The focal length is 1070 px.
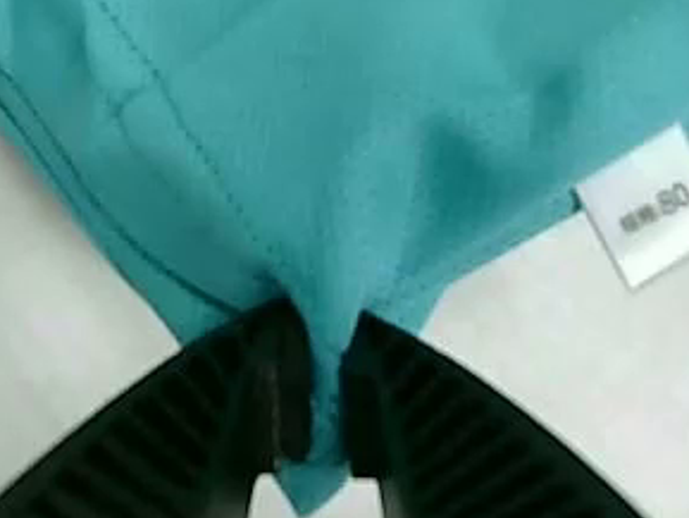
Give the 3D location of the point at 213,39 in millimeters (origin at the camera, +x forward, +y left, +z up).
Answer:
(149, 18, 31)

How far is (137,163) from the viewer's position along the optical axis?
0.153m

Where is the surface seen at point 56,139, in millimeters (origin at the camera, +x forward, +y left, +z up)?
(156, 42, 17)

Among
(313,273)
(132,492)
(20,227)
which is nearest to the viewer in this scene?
(132,492)

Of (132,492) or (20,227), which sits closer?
(132,492)

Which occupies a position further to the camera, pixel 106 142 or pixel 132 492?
pixel 106 142

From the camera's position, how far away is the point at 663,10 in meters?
0.145

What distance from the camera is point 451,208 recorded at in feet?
0.498

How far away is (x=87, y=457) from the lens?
0.104 m

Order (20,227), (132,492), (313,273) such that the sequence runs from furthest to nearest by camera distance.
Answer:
(20,227) > (313,273) > (132,492)

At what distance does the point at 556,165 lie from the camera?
0.149 meters

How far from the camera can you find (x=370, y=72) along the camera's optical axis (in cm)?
14.7

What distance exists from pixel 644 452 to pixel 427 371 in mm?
88

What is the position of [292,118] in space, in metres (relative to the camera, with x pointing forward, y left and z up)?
(0.149, 0.007, 0.020)

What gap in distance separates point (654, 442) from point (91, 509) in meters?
0.123

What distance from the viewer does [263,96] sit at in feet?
0.489

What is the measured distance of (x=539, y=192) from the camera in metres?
0.151

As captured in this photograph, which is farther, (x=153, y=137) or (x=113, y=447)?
(x=153, y=137)

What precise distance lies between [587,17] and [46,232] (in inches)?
3.62

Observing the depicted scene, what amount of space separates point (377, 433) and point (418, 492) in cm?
1.5

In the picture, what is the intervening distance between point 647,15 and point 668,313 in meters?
0.056

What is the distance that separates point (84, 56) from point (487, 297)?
0.076 metres

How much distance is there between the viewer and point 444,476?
10.3 cm
